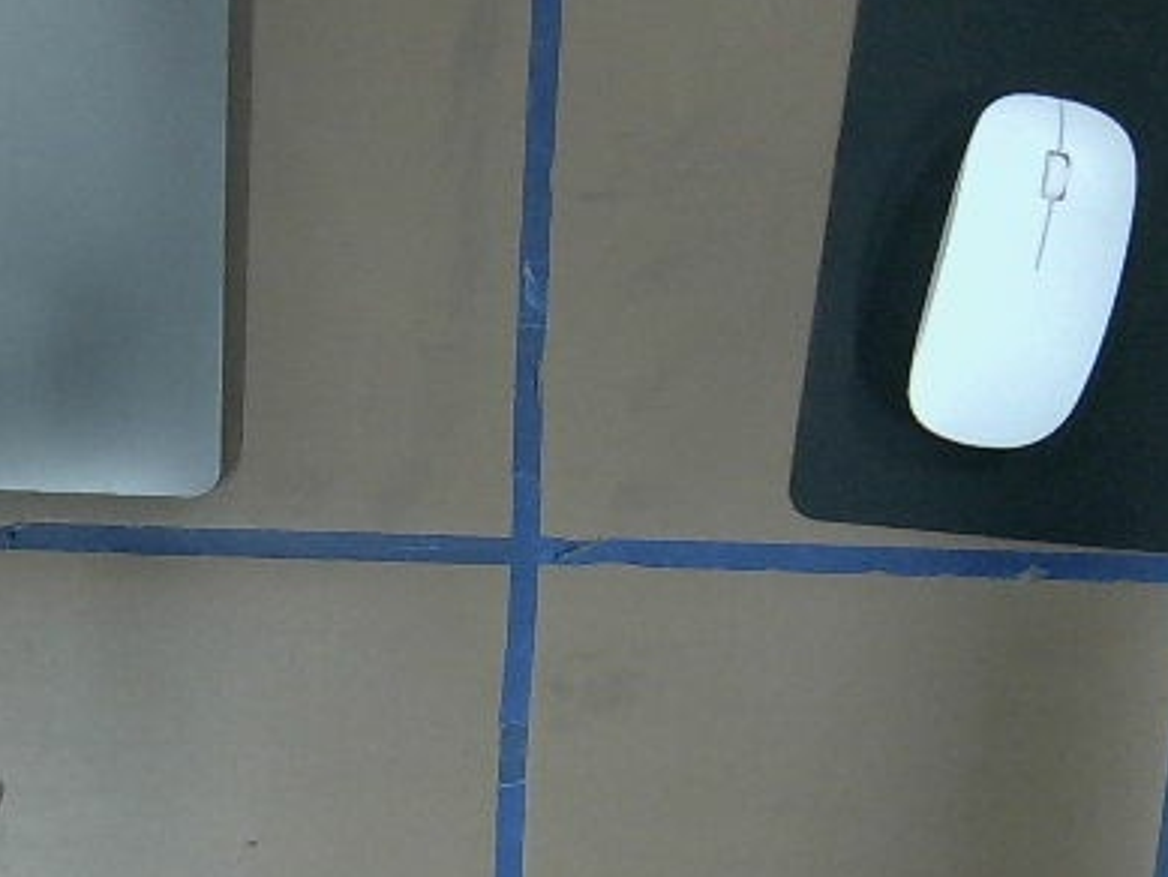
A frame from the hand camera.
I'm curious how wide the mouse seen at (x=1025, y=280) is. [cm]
6 cm.
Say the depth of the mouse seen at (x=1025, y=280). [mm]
446 mm.
